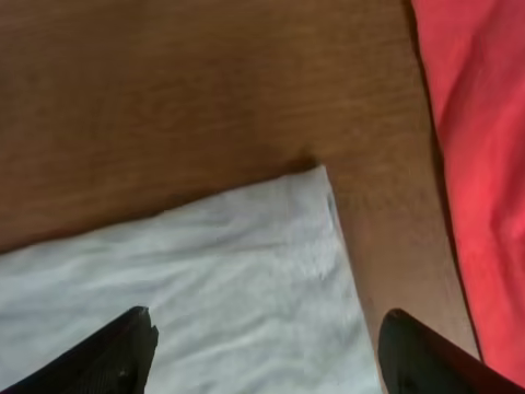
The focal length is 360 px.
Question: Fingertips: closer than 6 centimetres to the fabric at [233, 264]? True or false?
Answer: False.

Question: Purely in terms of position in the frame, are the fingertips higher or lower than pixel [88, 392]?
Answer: Higher.

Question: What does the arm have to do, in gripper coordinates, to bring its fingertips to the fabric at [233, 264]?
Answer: 1.6 centimetres to the left, then 2.8 centimetres down, then 6.8 centimetres forward.

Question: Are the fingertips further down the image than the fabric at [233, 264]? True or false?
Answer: True.

